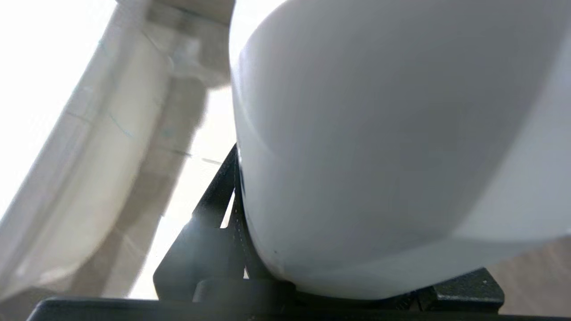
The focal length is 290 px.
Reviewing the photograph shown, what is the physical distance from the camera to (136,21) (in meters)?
0.29

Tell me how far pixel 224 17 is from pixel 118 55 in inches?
20.85

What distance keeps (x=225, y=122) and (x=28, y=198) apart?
18.88 inches

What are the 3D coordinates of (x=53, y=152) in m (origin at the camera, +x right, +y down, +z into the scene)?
(-0.194, -0.006, 0.238)

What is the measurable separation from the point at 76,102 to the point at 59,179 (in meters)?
0.08

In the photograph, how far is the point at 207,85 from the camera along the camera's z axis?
707 millimetres

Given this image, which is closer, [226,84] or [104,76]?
[104,76]

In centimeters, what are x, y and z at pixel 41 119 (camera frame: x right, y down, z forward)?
(-19.6, -3.2, 22.8)

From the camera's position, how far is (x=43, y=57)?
23.7 centimetres

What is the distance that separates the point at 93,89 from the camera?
10.17 inches

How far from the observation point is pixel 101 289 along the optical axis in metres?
0.54

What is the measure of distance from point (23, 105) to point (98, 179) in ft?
0.97

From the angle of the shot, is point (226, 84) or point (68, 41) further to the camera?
point (226, 84)

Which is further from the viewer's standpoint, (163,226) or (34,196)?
(163,226)

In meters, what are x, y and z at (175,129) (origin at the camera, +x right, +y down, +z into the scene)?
(-0.252, -0.071, 0.660)

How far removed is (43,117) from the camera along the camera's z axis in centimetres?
22.9

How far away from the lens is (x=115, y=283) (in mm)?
551

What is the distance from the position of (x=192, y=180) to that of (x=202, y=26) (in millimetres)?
415

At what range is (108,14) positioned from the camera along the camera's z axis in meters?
0.26

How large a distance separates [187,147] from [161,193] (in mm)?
117

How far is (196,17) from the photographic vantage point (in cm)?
75.7
